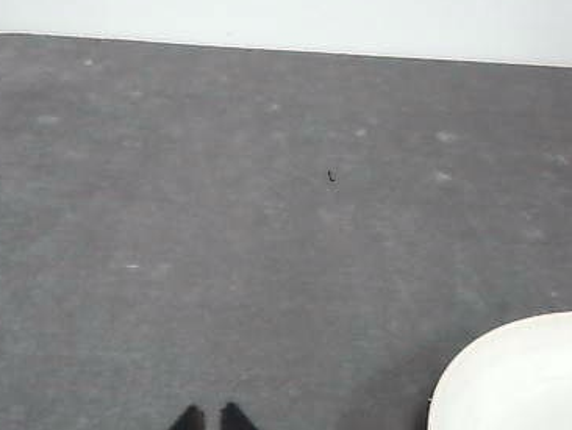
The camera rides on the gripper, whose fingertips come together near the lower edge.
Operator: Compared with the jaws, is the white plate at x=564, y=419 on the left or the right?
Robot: right
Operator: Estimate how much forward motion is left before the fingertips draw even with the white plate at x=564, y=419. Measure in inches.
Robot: 5.9 in
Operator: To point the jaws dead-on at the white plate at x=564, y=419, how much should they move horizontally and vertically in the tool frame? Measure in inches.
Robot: right: 5.7 in; down: 3.8 in
